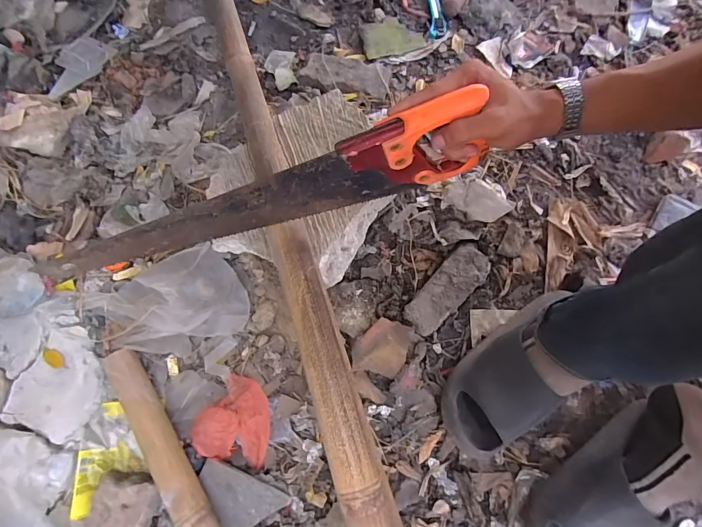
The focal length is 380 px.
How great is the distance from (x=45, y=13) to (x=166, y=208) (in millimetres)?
477

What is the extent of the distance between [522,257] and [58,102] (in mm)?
859

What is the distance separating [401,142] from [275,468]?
1.590 feet

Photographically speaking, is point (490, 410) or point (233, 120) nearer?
point (490, 410)

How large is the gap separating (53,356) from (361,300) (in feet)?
1.480

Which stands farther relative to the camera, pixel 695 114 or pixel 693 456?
pixel 693 456

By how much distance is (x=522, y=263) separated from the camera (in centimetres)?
59.8

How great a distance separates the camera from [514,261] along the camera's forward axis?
59.8 cm

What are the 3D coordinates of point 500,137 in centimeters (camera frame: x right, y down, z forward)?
(14.0, -11.8, 35.4)

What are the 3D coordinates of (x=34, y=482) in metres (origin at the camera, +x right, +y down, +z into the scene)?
(-0.424, 0.294, 0.507)

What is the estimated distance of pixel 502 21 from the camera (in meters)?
0.751

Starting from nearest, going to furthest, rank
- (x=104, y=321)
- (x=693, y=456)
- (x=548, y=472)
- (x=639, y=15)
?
(x=693, y=456) < (x=548, y=472) < (x=104, y=321) < (x=639, y=15)

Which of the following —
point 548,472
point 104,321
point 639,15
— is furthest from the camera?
point 639,15

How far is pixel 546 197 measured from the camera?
63.7 cm

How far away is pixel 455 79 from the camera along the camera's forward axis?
0.357 m

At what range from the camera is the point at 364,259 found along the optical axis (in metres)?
0.604

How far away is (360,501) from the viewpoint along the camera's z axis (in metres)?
0.373

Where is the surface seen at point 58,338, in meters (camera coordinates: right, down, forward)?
(-0.424, 0.109, 0.548)

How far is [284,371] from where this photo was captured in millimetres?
579

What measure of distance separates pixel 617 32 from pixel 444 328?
0.686 m

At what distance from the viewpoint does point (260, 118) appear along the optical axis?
1.857 ft

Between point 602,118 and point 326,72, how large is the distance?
0.475m
